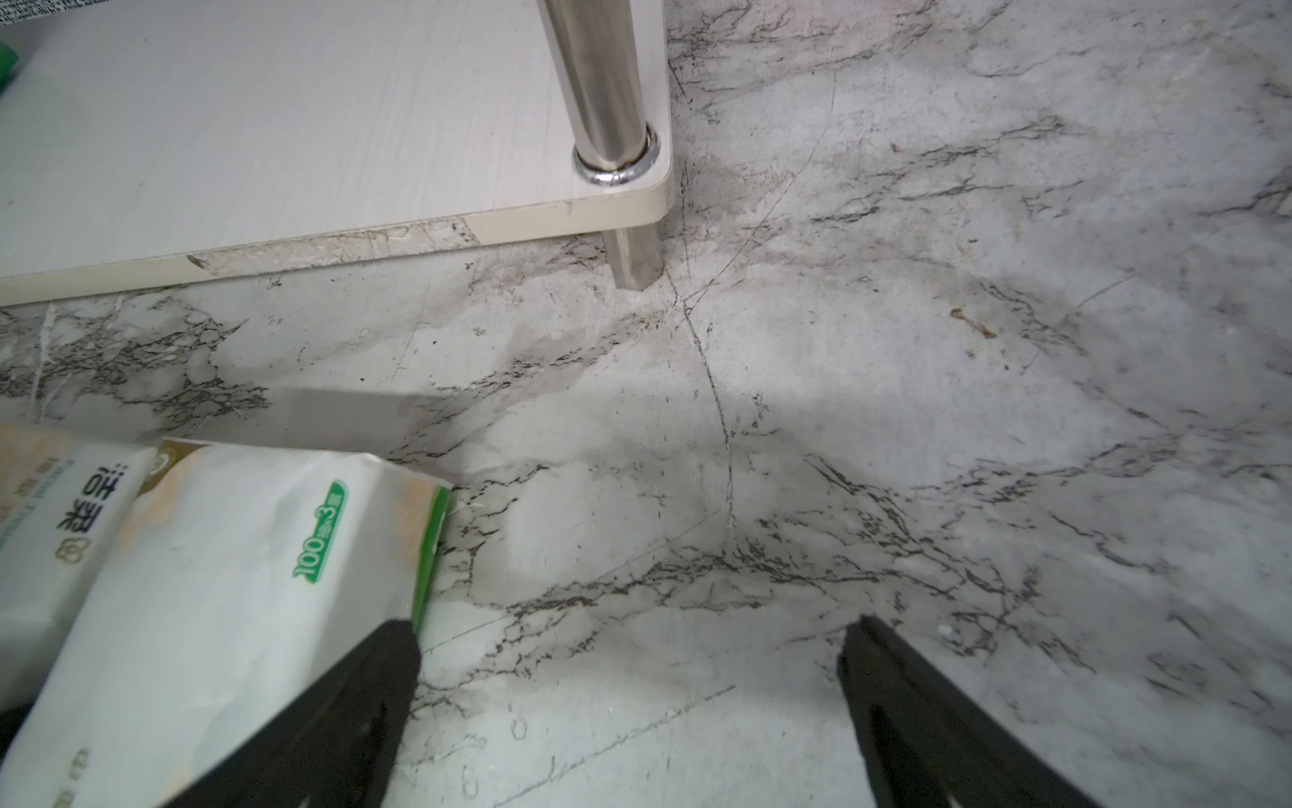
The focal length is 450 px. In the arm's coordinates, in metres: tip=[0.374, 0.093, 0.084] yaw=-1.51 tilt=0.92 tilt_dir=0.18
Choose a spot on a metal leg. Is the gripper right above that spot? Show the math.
Metal leg: pixel (589, 88)
Going straight down, the gripper lands at: (662, 641)
Error right in the picture ≈ -0.010 m
Error up in the picture ≈ 0.137 m
Picture right, in the arm's axes = (cos(yaw), sin(yaw)) = (cos(-1.51), sin(-1.51)) = (0.061, -0.998)
Picture up, in the arm's axes = (-sin(yaw), cos(yaw)) = (0.998, 0.061)
Move = error right × picture right + error up × picture up = -0.010 × (0.061, -0.998) + 0.137 × (0.998, 0.061) = (0.136, 0.018) m
Target = tip + move = (0.374, 0.093) + (0.136, 0.018) = (0.510, 0.111) m
Length of the move = √(0.136² + 0.018²) = 0.137 m
Lined up (within 0.02 m)? 0.137 ≥ 0.02, so no
